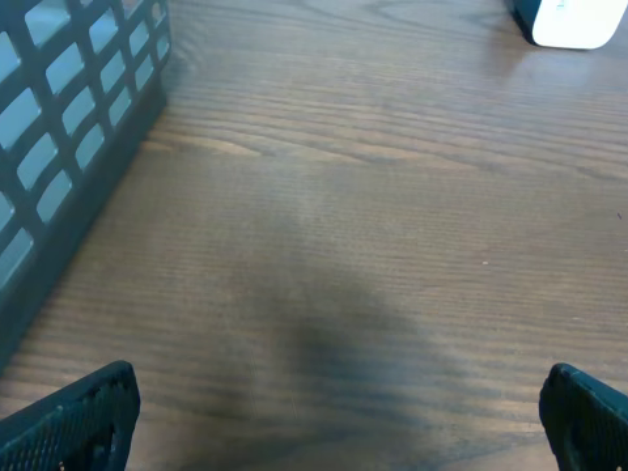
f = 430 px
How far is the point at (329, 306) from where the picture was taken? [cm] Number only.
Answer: 23
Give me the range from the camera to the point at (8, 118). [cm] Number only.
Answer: 16
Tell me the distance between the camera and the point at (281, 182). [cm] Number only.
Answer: 29
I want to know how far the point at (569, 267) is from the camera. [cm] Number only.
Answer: 25
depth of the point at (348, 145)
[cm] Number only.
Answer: 31
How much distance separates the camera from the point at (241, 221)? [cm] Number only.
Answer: 26
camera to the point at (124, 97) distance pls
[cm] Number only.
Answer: 25
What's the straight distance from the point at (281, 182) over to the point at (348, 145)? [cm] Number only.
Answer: 6
